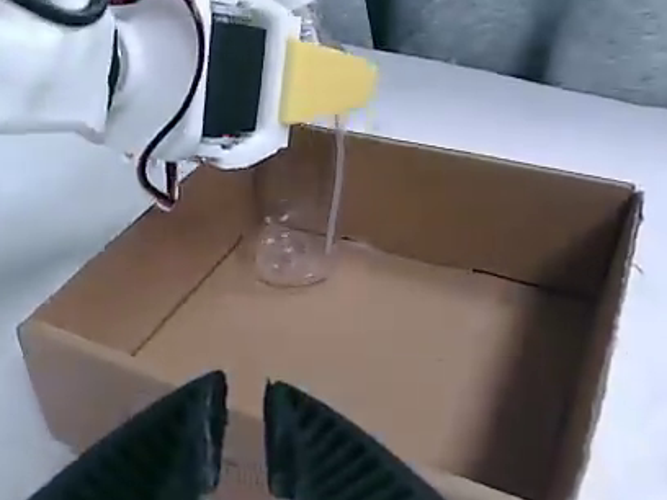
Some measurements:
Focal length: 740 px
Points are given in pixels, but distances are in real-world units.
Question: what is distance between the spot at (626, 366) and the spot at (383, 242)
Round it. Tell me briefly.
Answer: About 11 cm.

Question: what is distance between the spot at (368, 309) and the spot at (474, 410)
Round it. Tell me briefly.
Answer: About 6 cm.

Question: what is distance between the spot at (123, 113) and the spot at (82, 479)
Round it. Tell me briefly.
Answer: About 12 cm.

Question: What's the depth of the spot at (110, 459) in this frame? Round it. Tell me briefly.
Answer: About 11 cm.

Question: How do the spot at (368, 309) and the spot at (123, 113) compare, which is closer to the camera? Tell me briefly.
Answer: The spot at (123, 113) is the nearer one.

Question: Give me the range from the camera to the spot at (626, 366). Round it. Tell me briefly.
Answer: About 28 cm from the camera.

